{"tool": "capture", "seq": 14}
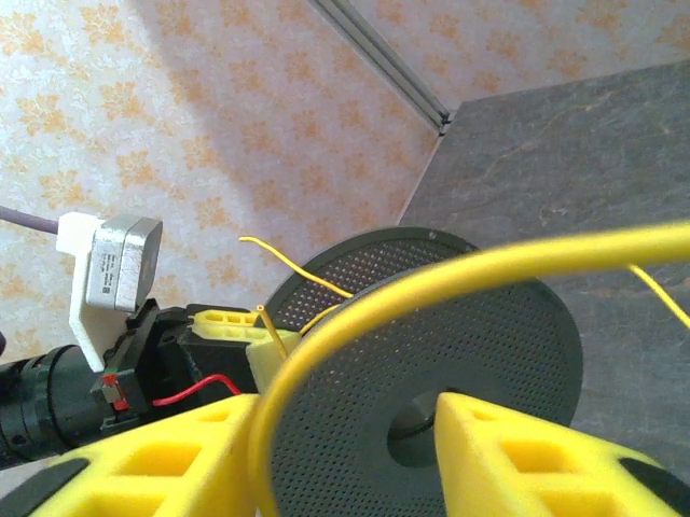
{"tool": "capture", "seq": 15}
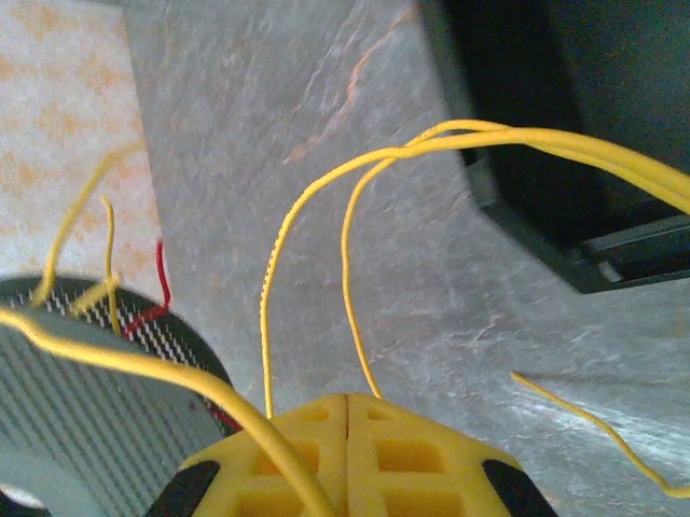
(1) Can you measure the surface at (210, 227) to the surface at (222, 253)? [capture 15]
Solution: Roughly 1.5 inches
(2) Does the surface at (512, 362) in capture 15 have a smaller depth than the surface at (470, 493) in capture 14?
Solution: No
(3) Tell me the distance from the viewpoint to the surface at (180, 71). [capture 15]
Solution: Roughly 18.3 inches
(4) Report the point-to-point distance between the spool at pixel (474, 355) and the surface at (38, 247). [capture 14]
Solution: Roughly 23.0 inches
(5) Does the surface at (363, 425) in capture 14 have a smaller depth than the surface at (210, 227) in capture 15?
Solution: Yes
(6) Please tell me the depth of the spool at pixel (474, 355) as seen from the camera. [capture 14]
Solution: Roughly 8.4 inches
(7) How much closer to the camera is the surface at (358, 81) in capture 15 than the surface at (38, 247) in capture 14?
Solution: 11.4 inches
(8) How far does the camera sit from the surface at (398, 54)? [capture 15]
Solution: Roughly 9.3 inches
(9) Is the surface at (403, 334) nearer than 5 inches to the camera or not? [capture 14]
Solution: No
